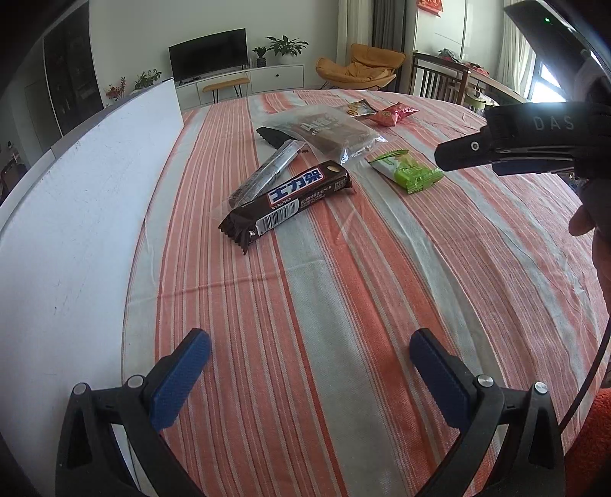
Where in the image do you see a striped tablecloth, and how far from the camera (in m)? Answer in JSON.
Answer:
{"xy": [343, 306], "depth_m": 0.124}

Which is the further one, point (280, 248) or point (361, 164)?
point (361, 164)

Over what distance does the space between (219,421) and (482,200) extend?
0.28 meters

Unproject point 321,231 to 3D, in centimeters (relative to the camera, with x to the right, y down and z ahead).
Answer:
(0.8, -2.1, 15.7)

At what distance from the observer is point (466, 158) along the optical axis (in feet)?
0.36

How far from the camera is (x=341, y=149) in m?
0.21

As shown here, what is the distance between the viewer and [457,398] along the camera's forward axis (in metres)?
0.06

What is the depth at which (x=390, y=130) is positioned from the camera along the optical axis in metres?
0.28

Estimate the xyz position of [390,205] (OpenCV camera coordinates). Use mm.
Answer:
(65, -46, 175)

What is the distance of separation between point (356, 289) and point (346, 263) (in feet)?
0.06

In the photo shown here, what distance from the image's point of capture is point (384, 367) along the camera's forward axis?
102 mm

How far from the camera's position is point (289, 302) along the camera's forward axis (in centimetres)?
12.5

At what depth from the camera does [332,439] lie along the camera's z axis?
0.270ft

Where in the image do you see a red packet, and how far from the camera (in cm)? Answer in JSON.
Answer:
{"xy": [393, 114], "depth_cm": 27.2}

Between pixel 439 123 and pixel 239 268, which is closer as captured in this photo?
pixel 239 268

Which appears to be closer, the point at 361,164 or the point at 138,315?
the point at 138,315

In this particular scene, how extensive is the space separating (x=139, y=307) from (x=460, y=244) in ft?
0.75

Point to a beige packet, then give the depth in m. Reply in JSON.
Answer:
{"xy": [359, 109], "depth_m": 0.300}

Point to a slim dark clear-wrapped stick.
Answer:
[267, 172]

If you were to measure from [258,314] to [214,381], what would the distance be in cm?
4.3

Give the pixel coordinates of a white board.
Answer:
(76, 213)

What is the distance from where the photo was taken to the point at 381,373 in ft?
0.33

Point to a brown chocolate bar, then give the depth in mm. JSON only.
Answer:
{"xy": [284, 201], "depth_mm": 148}
